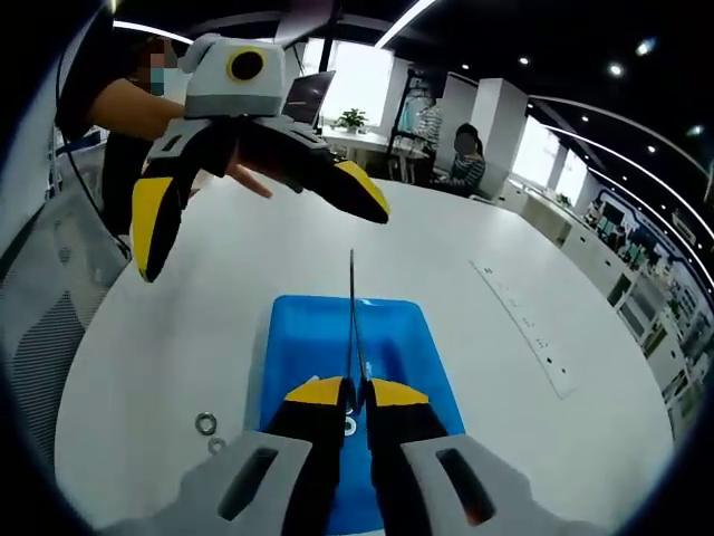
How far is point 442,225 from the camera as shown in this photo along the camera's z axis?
1.691 feet

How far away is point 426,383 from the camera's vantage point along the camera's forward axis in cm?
16.1

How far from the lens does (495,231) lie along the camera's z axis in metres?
0.583

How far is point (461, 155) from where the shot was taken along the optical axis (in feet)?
5.905

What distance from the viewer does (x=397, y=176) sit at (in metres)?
2.282

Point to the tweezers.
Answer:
[351, 319]

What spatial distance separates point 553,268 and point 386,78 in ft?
13.996

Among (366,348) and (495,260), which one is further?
(495,260)

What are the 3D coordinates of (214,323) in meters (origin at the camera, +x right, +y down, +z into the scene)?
(-0.144, 0.050, 0.201)

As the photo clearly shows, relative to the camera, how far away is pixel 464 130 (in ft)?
5.438

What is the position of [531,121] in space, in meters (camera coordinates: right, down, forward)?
(3.594, -3.153, 3.110)

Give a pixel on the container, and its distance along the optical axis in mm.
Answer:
(408, 346), 198 mm

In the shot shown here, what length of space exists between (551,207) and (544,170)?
9.167 ft

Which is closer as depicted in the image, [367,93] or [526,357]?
[526,357]

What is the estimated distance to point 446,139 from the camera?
142.87 inches

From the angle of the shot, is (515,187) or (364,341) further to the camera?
(515,187)

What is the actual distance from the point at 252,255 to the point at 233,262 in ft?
0.099

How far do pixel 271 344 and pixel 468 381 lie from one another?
0.187 metres

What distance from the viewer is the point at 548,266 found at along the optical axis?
1.612ft
